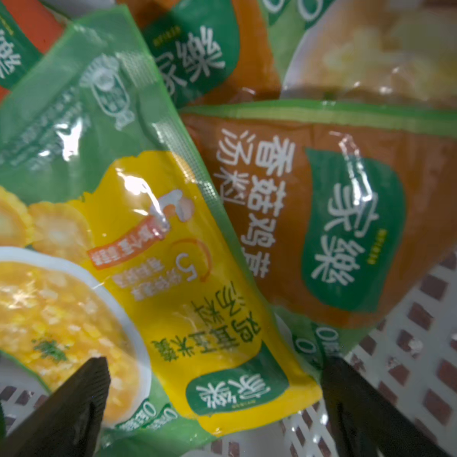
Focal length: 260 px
jaw tips to the bag @ 104,267 forward along the gripper's pointing direction: 1.1 centimeters
the bag @ 104,267 sideways distance from gripper: left by 3.9 centimeters
the bag @ 104,267 offset above or below gripper aim (wrist camera): up by 3.6 centimeters
